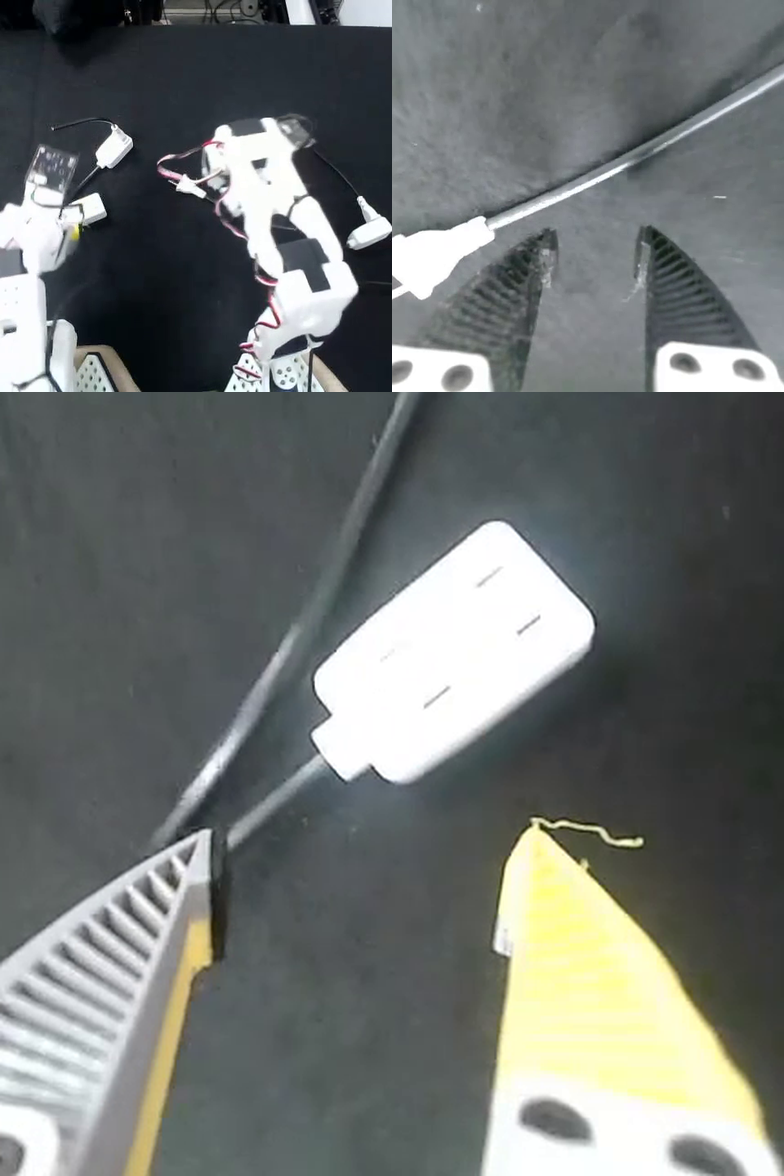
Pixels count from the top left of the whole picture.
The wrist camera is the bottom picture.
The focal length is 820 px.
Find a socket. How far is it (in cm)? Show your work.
Position in the image: (453, 654)
Opposite edges: (327, 761), (553, 573)
Size in the image = sqrt((553 - 327)^2 + (761 - 573)^2) = 294 px
Real size: about 5.8 cm
Depth = focal length * real size / size in the image = 820 * 5.8 / 294 = 16.2 cm
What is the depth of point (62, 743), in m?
0.202
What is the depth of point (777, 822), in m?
0.157
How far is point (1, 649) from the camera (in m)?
0.209
